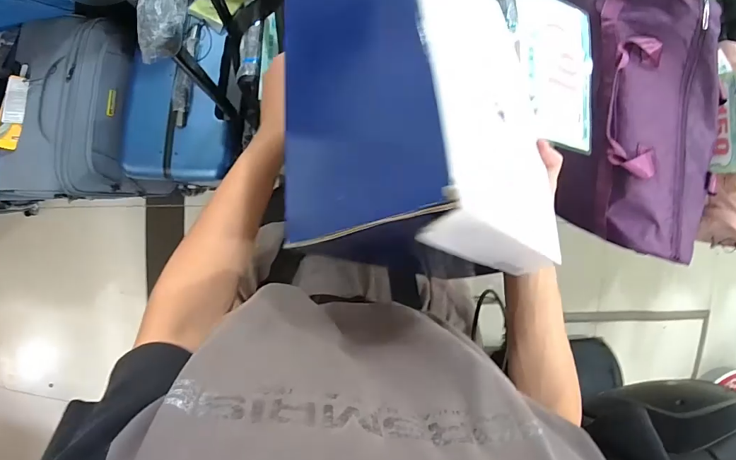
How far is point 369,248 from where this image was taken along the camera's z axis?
0.467 metres

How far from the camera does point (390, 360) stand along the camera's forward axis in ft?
0.991

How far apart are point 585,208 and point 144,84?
901 mm

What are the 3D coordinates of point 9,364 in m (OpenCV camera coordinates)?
(-1.779, 0.640, 1.548)

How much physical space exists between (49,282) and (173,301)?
1687 mm

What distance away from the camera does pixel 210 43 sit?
2.560 ft

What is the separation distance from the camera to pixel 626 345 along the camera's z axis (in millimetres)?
1959

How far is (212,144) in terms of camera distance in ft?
2.625

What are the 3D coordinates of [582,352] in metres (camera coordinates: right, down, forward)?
(0.949, 0.505, 1.684)

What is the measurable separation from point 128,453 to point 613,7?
36.19 inches

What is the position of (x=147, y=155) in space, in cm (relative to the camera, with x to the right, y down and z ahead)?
(-43.8, -15.9, 79.1)

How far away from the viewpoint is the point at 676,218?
2.152 ft

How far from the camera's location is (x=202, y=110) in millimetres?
790

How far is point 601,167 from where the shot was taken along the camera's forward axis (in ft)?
2.309

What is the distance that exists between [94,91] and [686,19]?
47.00 inches

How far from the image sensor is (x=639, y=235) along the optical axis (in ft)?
2.211
